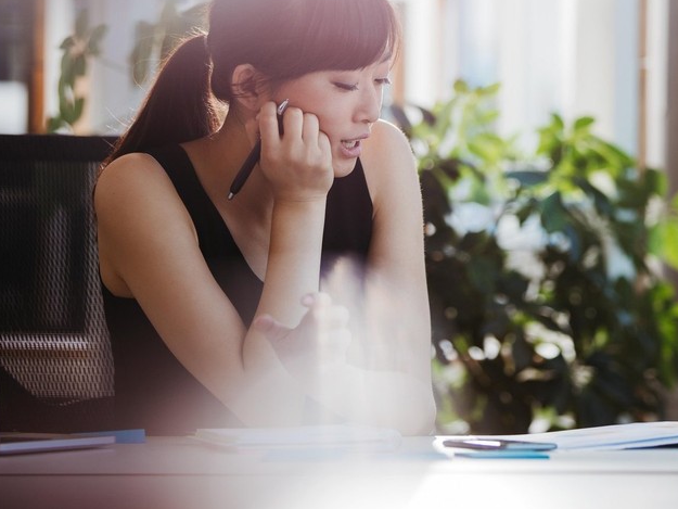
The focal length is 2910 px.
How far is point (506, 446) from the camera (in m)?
2.836
